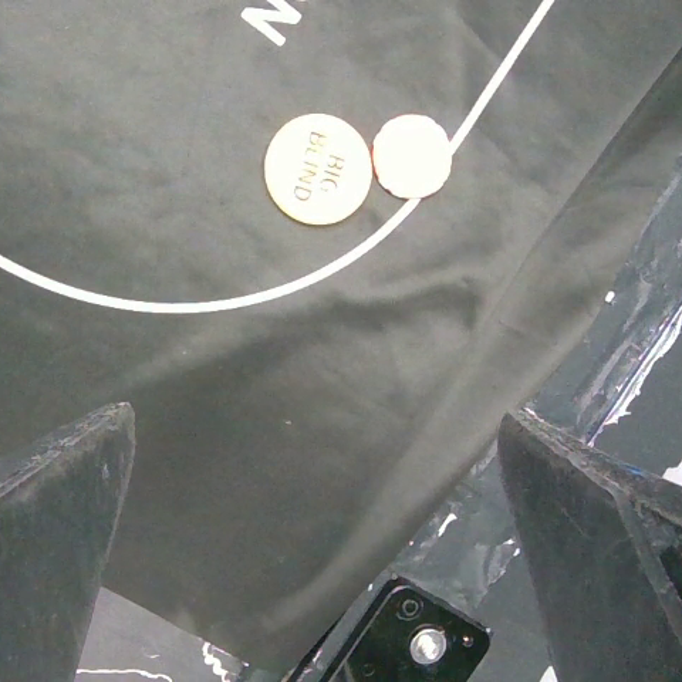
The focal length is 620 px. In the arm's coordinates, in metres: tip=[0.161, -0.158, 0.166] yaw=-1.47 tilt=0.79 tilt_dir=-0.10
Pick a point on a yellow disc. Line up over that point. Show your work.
Yellow disc: pixel (318, 157)
Going straight down, the gripper lands at: (255, 351)
Error right in the picture ≈ 0.030 m
Error up in the picture ≈ 0.091 m
Picture right, in the arm's axes = (cos(yaw), sin(yaw)) = (cos(-1.47), sin(-1.47)) = (0.101, -0.995)
Picture up, in the arm's axes = (-sin(yaw), cos(yaw)) = (0.995, 0.101)
Move = error right × picture right + error up × picture up = 0.030 × (0.101, -0.995) + 0.091 × (0.995, 0.101) = (0.094, -0.021) m
New position = tip + move = (0.161, -0.158) + (0.094, -0.021) = (0.255, -0.179) m
Length of the move = √(0.094² + (-0.021)²) = 0.096 m
Lined up already (within 0.02 m)? 0.096 ≥ 0.02, so no
